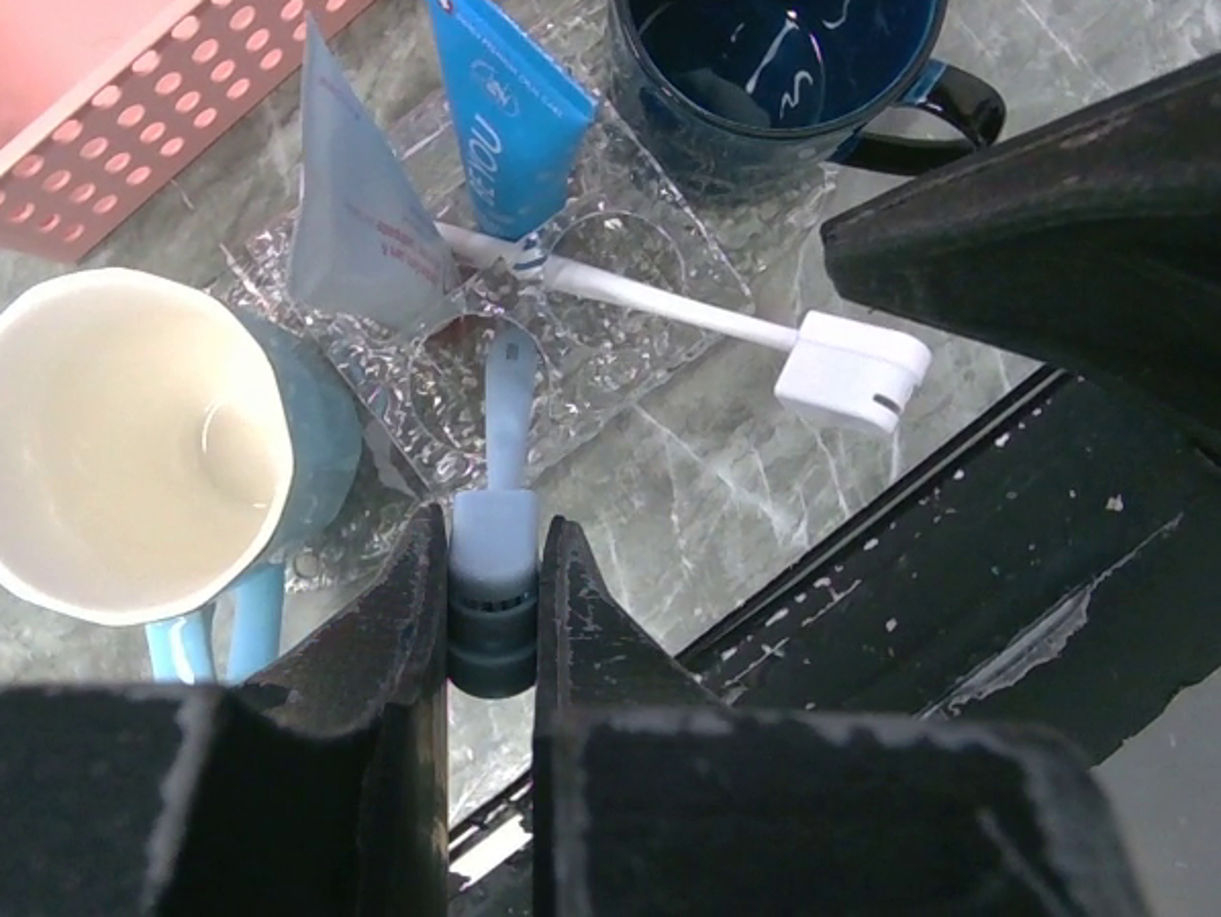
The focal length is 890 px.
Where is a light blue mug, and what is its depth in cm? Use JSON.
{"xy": [125, 450], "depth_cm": 24.7}
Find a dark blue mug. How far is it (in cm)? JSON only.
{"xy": [768, 41], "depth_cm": 30.8}
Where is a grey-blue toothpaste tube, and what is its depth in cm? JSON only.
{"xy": [362, 213], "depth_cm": 18.8}
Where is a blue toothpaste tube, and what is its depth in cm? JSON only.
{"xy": [513, 121], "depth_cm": 18.8}
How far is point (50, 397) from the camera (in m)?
0.218
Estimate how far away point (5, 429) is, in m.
0.211
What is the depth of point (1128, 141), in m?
0.068
